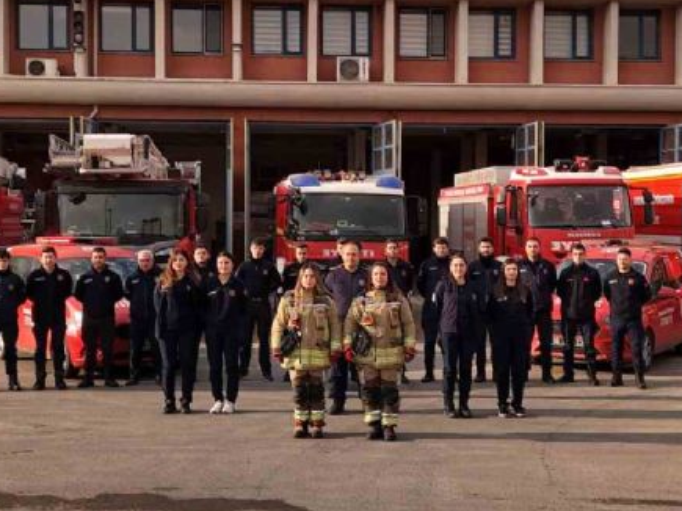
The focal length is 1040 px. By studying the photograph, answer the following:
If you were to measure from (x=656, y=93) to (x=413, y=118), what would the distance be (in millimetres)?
6858

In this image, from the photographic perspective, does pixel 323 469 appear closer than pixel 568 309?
Yes

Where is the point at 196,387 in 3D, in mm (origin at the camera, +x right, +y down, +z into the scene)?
(-1768, 1619, 12836)

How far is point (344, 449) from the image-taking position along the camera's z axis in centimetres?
908

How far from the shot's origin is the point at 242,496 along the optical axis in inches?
288

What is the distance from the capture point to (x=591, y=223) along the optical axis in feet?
60.0

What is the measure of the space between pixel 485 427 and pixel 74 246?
7.37m

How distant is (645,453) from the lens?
8.94 metres

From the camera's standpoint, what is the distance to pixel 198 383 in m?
13.3

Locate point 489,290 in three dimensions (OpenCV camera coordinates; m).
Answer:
(1.52, 0.36, 10.70)

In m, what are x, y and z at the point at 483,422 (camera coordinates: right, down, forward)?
(1.42, 1.65, 10.44)

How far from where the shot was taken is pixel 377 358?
938 cm

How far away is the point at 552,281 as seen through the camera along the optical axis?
42.7 feet

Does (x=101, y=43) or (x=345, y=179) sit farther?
(x=101, y=43)

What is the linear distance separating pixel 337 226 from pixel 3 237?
8.63 meters

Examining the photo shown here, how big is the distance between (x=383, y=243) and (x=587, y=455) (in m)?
8.40

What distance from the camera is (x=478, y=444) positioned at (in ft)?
30.6

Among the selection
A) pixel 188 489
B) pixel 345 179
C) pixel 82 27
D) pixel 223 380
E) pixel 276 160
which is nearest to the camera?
pixel 188 489

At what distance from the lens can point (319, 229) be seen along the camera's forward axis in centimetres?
1709

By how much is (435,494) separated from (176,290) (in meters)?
4.25

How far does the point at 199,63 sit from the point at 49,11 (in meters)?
4.42

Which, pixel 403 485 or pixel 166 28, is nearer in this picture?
pixel 403 485

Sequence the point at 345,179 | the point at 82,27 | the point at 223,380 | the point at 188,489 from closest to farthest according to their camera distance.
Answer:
the point at 188,489
the point at 223,380
the point at 345,179
the point at 82,27
